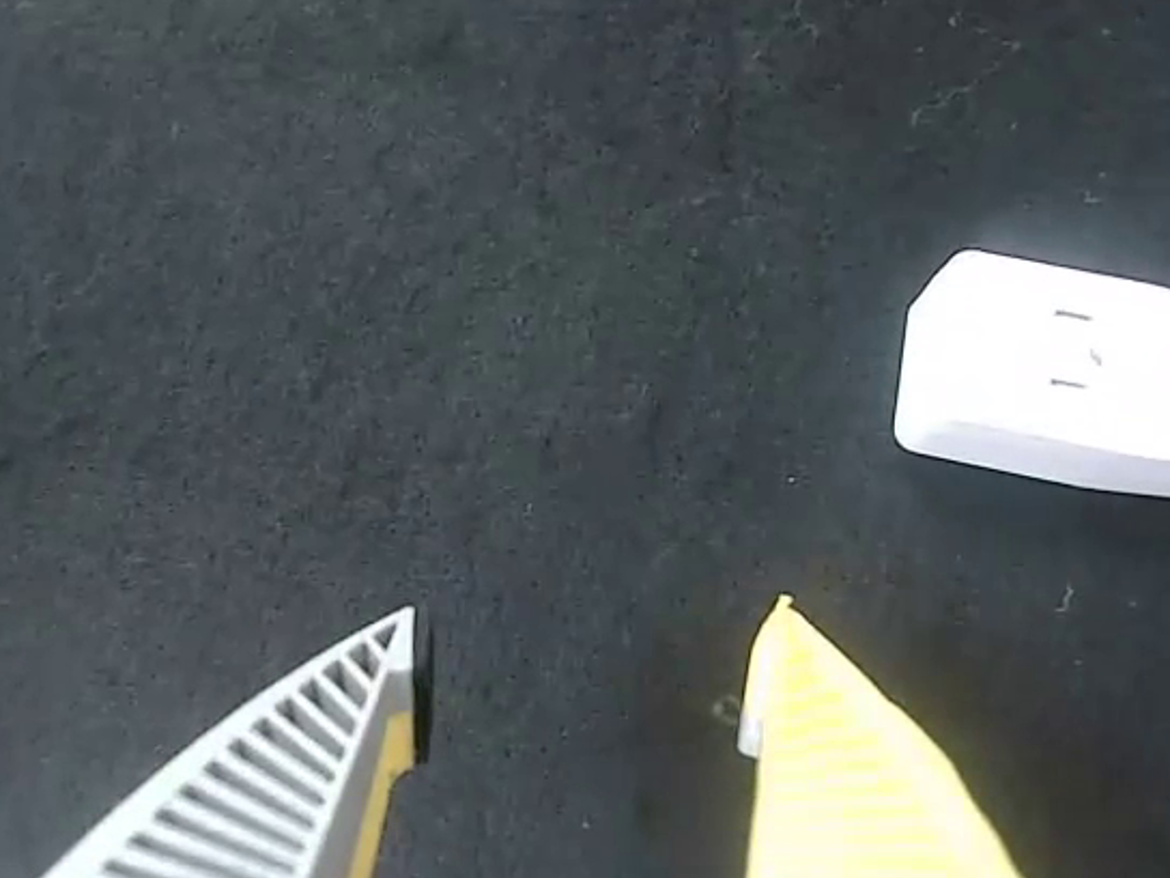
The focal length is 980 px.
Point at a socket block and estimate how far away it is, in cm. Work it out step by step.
Location: (1048, 375)
Edge pixels: (1032, 476), (1071, 269)
Apparent size = √((1071 − 1032)² + (476 − 269)²) = 211 px
True size ≈ 3.3 cm
Distance from the camera = focal length × true size ÷ apparent size = 980 × 3.3 ÷ 211 = 15.3 cm
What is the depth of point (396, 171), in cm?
20.3
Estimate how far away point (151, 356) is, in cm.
20.1
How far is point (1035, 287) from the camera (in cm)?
15.3
